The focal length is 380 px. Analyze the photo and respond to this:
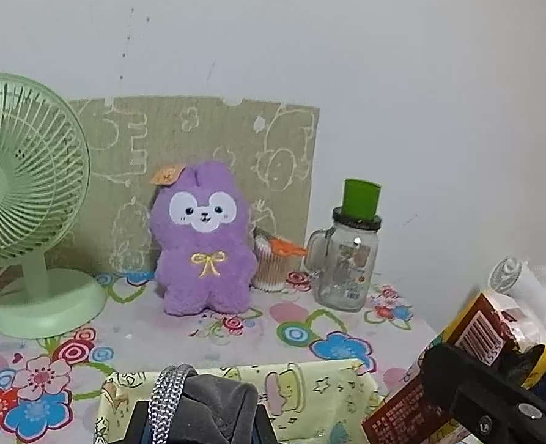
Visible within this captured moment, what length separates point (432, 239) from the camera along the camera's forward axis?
72.8 cm

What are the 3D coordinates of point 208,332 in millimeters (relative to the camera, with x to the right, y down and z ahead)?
(-80, 137, 449)

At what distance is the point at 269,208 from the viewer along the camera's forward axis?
2.038 ft

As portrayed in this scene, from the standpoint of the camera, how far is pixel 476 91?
65.1 cm

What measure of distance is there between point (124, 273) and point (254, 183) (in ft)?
0.836

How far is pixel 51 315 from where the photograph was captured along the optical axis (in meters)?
0.401

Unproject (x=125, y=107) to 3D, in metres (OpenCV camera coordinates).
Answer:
(-0.205, -0.178, 0.513)

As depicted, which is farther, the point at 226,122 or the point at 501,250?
the point at 501,250

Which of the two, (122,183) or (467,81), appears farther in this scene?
(467,81)

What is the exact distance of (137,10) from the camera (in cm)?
47.0

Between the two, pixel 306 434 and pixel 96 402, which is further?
pixel 96 402

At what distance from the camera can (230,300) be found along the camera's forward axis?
0.485 meters

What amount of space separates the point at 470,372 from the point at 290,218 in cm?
54.6

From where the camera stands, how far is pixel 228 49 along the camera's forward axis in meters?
0.527

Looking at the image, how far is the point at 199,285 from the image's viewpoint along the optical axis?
46.9 centimetres

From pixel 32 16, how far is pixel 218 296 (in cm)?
50.7

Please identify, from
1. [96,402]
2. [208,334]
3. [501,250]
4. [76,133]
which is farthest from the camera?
[501,250]

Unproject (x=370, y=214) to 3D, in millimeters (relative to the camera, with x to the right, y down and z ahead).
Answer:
(135, -14, 512)

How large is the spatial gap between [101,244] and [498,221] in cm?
82.4

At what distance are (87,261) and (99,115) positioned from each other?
0.784 ft

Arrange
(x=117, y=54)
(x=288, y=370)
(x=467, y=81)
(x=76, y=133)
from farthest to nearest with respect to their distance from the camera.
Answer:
(x=467, y=81)
(x=117, y=54)
(x=76, y=133)
(x=288, y=370)

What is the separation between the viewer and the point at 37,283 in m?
0.425

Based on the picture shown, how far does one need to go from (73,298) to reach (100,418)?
12.24 inches
